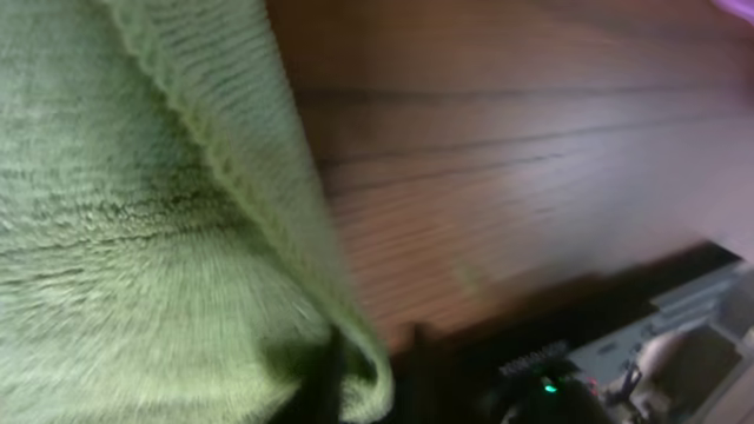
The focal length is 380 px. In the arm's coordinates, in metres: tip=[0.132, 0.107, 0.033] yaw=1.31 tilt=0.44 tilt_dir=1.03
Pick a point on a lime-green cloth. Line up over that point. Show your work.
Lime-green cloth: at (173, 292)
Where the gripper would land: (326, 264)
Error right in the image ≈ -0.046 m
Error up in the image ≈ 0.000 m
Image right, in the arm's axes = (cos(yaw), sin(yaw)) = (cos(1.31), sin(1.31)) = (0.258, 0.966)
Image up, in the arm's axes = (-sin(yaw), cos(yaw)) = (-0.966, 0.258)
Move = error right × image right + error up × image up = -0.046 × (0.258, 0.966) + 0.000 × (-0.966, 0.258) = (-0.012, -0.044) m
New position = tip + move = (0.132, 0.107) + (-0.012, -0.044) = (0.120, 0.063) m
Length of the move = √((-0.012)² + (-0.044)²) = 0.046 m
Lined up before the move (within 0.02 m)? 0.046 ≥ 0.02, so no
